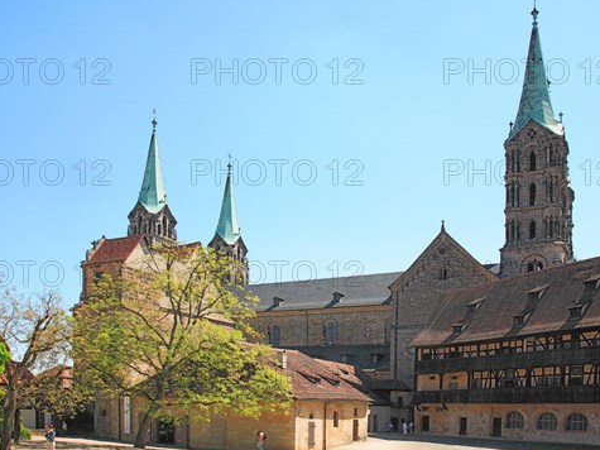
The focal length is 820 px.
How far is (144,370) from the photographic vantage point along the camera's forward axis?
154 feet

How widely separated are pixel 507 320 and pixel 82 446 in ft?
93.2

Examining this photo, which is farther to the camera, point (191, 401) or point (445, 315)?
point (445, 315)

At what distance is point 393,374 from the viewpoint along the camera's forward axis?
226 ft

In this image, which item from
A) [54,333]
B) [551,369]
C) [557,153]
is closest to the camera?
[54,333]

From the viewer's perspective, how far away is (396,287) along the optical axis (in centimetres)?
7205

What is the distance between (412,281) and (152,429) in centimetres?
3156

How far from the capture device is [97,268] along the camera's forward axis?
53.8m

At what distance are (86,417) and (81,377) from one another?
1292 cm

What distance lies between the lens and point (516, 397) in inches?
1960

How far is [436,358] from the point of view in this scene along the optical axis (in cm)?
5968

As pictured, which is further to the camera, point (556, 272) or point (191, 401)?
point (556, 272)

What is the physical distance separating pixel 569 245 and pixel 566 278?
28.4 metres

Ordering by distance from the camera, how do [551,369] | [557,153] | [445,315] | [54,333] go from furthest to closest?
[557,153] > [445,315] > [551,369] > [54,333]

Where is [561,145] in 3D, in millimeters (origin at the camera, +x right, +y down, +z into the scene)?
(24506, -7396, 76070)

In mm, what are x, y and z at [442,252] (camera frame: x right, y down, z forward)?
(12395, 2362, 70667)

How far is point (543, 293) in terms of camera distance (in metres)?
53.3

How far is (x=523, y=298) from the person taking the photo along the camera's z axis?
180ft

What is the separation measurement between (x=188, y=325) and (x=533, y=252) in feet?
141

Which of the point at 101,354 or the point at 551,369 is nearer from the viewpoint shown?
the point at 101,354

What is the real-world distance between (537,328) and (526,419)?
5.56 m

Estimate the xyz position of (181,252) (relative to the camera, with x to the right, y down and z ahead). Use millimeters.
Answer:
(-6026, 1381, 41553)

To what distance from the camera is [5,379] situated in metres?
41.6
